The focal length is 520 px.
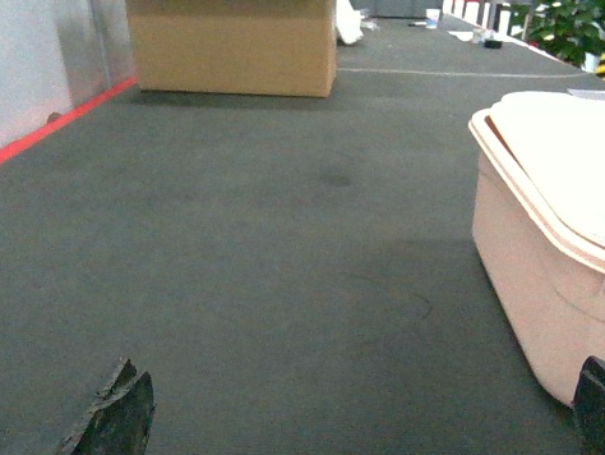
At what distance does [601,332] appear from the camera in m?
0.31

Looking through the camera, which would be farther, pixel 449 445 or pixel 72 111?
pixel 72 111

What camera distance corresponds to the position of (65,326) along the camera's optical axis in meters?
0.46

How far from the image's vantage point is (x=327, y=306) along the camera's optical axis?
0.48 meters

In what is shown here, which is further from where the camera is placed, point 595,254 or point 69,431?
point 595,254

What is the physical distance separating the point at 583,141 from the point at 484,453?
0.25 meters

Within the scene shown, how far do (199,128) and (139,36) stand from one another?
14.36 inches

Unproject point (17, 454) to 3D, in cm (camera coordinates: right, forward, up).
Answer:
(-4.0, 7.1, -3.2)

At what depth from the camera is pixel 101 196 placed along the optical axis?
722 millimetres

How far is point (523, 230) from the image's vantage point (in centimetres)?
38.8

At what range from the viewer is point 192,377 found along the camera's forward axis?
400 millimetres

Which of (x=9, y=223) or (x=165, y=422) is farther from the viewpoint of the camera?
(x=9, y=223)

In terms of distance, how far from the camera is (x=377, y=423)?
359 mm

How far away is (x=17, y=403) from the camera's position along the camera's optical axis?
0.38 meters

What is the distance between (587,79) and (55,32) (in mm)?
1351

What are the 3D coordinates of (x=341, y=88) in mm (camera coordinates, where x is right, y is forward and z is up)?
(97, 1311, 345)

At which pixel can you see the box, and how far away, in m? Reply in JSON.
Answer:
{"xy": [559, 292], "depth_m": 0.331}

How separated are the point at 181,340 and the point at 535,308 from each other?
0.940 feet
